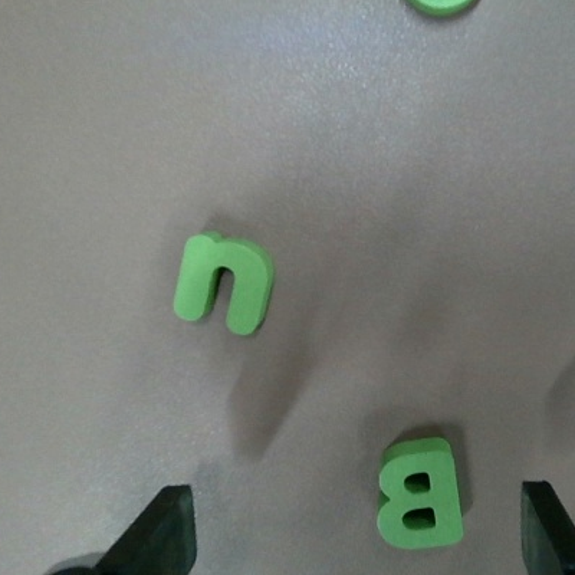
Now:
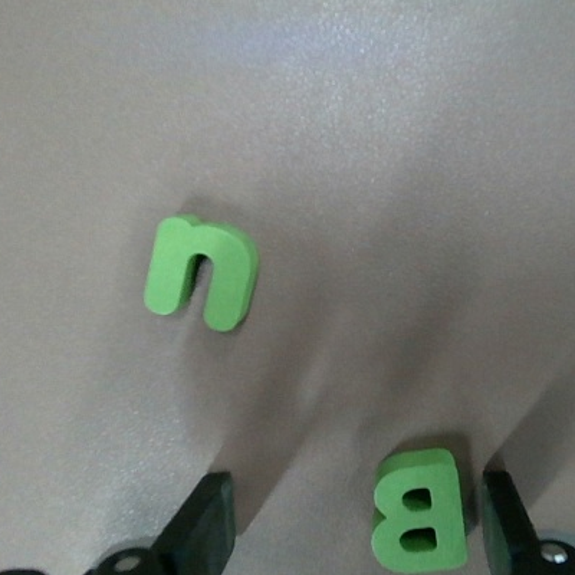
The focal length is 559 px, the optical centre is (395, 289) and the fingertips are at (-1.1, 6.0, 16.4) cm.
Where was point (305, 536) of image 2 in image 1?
[317, 518]
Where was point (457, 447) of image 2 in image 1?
[453, 436]
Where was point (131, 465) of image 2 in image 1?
[160, 455]
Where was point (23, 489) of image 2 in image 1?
[65, 477]
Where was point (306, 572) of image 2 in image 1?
[318, 550]
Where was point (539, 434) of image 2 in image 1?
[527, 424]
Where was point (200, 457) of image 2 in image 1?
[222, 448]
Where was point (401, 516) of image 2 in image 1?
[403, 498]
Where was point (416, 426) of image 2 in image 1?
[415, 417]
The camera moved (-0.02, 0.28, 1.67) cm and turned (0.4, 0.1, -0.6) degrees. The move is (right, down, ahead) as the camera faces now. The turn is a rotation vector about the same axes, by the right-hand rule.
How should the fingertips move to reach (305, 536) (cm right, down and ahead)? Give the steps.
In image 1: (317, 518)
Lens distortion: small, but the point shifts too little to triangulate reliably
Depth ≈ 15.1 cm
Right of the camera = (x − centre x) × depth ÷ focal length = (305 − 395) × 15.1 ÷ 559 = -2.4 cm
Down from the camera = (y − centre y) × depth ÷ focal length = (536 − 289) × 15.1 ÷ 559 = 6.7 cm
From the fingertips = (right, down, depth) − fingertips = (-2.4, 6.7, 15.1) − (-1.1, 6.0, 16.4) = (-1.3, 0.7, -1.3) cm
Between the fingers? yes
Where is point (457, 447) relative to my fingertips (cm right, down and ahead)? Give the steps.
In image 1: (453, 436)
Lens distortion: small
Corrected for the turn = (453, 436) rotated by (-0.4, -0.1, 0.6) degrees = (451, 441)
Disparity in x = 451 − 457 = -6 px, too small to triangulate
Depth ≈ 14.6 cm
Right of the camera = (x − centre x) × depth ÷ focal length = (457 − 395) × 14.6 ÷ 559 = 1.6 cm
Down from the camera = (y − centre y) × depth ÷ focal length = (447 − 289) × 14.6 ÷ 559 = 4.1 cm
From the fingertips = (right, down, depth) − fingertips = (1.6, 4.1, 14.6) − (-1.1, 6.0, 16.4) = (2.7, -1.9, -1.8) cm
Between the fingers? no
